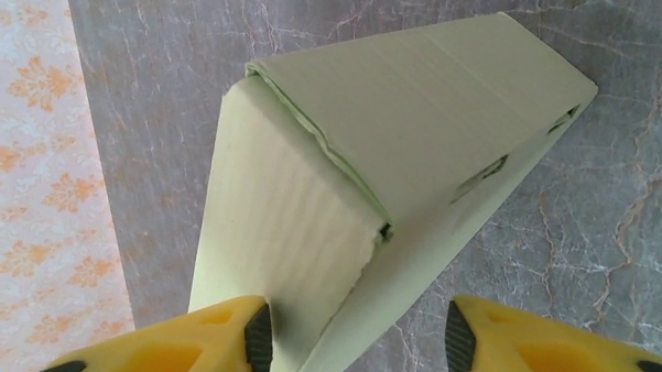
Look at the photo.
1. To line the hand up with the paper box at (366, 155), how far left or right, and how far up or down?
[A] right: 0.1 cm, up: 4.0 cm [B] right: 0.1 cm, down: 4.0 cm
A
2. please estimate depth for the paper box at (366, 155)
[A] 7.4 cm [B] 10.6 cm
A
